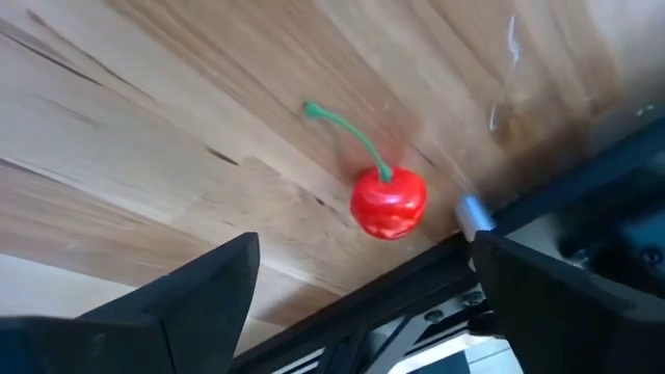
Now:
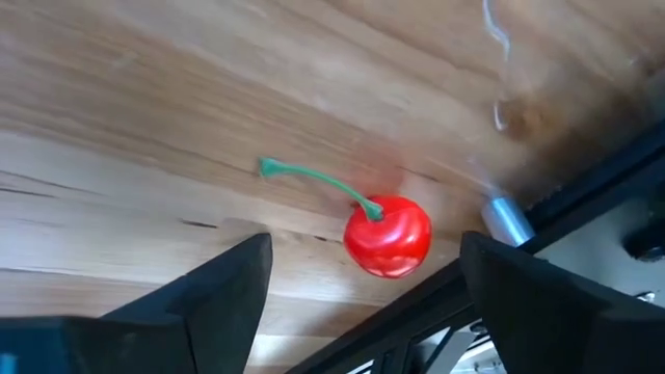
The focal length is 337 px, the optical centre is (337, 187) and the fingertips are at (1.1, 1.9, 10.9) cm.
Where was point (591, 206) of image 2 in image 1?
[542, 214]
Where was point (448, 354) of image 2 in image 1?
[397, 345]
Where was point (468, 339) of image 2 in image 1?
[420, 328]
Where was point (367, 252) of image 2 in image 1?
[370, 209]
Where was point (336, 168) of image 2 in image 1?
[362, 127]
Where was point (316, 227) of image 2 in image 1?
[322, 187]
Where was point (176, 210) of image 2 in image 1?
[210, 135]
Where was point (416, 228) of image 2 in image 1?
[416, 194]
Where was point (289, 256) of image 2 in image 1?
[285, 215]
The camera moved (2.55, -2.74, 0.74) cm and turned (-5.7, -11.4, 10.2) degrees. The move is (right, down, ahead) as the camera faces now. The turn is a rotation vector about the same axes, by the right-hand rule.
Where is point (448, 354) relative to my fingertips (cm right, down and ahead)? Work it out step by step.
Match in image 1: (397, 345)
Lens distortion: small
Corrected for the turn = (397, 345) rotated by (5.7, 11.4, -10.2) degrees = (491, 295)
Shift in y = 295 - 354 = -59 px
Pixels from centre = 295 - 187 = 108 px
Depth = (focal length * move down - pixels from centre * move ahead) / shift = (337 * (-2.74) - 108 * 0.74) / (-59) = (-923.38 - 79.92) / (-59) = -1003.3 / (-59) = 17.0 cm
Right of the camera = (x - centre x) * depth / focal length = (448 - 337) * 17.0 / 337 = 5.6 cm
Down from the camera = (y - centre y) * depth / focal length = (354 - 187) * 17.0 / 337 = 8.4 cm
Offset = (right, down, depth) - fingertips = (5.6, 8.4, 17.0) - (1.1, 1.9, 10.9) = (4.5, 6.5, 6.1) cm
Between the fingers? no
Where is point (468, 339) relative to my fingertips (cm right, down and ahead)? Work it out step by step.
Match in image 1: (420, 328)
Lens distortion: small
Corrected for the turn = (420, 328) rotated by (5.7, 11.4, -10.2) degrees = (514, 276)
Shift in y = 276 - 339 = -63 px
Pixels from centre = 276 - 187 = 89 px
Depth = (focal length * move down - pixels from centre * move ahead) / shift = (337 * (-2.74) - 89 * 0.74) / (-63) = (-923.38 - 65.86) / (-63) = -989.24 / (-63) = 15.7 cm
Right of the camera = (x - centre x) * depth / focal length = (468 - 337) * 15.7 / 337 = 6.1 cm
Down from the camera = (y - centre y) * depth / focal length = (339 - 187) * 15.7 / 337 = 7.1 cm
Offset = (right, down, depth) - fingertips = (6.1, 7.1, 15.7) - (1.1, 1.9, 10.9) = (5.0, 5.2, 4.8) cm
Between the fingers? no
